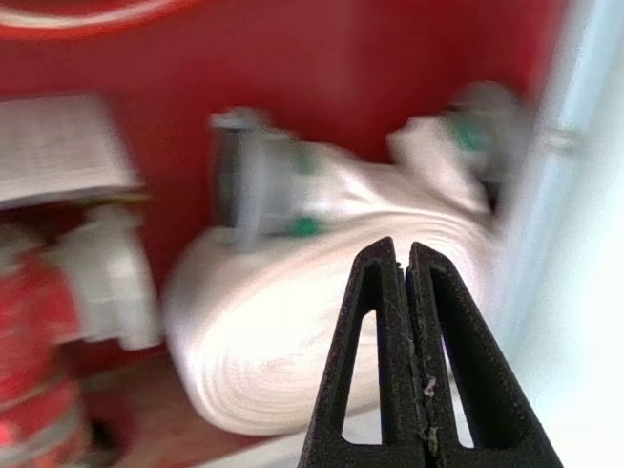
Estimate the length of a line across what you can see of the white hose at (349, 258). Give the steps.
Real size ≈ 25.5 cm
Endpoints: (182, 380), (440, 192)
Size in the image = √((440 − 182)² + (380 − 192)²) = 319 px
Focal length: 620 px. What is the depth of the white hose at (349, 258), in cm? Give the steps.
Depth = focal length × real size ÷ size in the image = 620 × 25.5 ÷ 319 = 49.6 cm
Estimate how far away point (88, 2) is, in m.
0.32
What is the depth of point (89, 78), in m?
0.43
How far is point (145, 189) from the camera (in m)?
0.50
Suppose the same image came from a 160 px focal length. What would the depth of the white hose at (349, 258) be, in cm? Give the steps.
Depth = focal length × real size ÷ size in the image = 160 × 25.5 ÷ 319 = 12.8 cm
